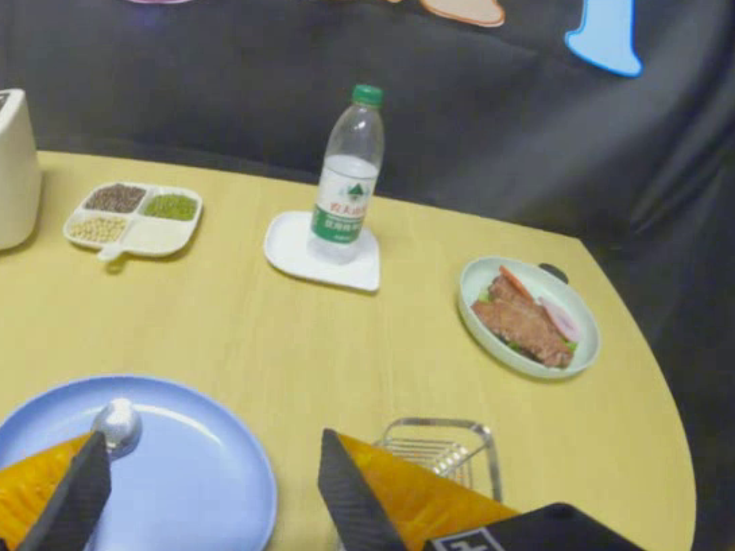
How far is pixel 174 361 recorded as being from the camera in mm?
353

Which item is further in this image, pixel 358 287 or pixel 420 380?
pixel 358 287

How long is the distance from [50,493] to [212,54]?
2.304 feet

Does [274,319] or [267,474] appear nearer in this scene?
[267,474]

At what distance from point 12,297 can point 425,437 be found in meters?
0.433

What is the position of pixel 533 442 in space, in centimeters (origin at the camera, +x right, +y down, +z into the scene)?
(17.7, 18.2, 38.9)

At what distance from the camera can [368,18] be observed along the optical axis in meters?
0.561

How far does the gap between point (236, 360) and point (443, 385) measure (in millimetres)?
201

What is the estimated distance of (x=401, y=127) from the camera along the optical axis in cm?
69.0

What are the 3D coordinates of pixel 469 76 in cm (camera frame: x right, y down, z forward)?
(18.7, -35.3, 63.1)

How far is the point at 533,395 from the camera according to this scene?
44.1cm

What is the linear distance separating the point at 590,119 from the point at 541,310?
43.7 centimetres

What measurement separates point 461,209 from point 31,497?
79.7 centimetres

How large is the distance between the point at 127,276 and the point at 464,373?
1.231ft

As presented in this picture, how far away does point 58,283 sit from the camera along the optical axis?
380 millimetres

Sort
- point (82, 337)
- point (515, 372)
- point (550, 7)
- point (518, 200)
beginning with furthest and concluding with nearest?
point (518, 200) > point (550, 7) > point (515, 372) > point (82, 337)

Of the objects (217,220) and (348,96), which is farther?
(348,96)

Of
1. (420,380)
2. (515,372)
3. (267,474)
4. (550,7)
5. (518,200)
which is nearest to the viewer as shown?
(267,474)

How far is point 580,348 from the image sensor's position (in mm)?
518

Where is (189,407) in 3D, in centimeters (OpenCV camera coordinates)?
(-13.0, 11.8, 30.4)

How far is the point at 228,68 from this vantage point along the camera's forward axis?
0.600m

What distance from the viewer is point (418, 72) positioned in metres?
0.625

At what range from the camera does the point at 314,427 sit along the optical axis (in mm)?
344
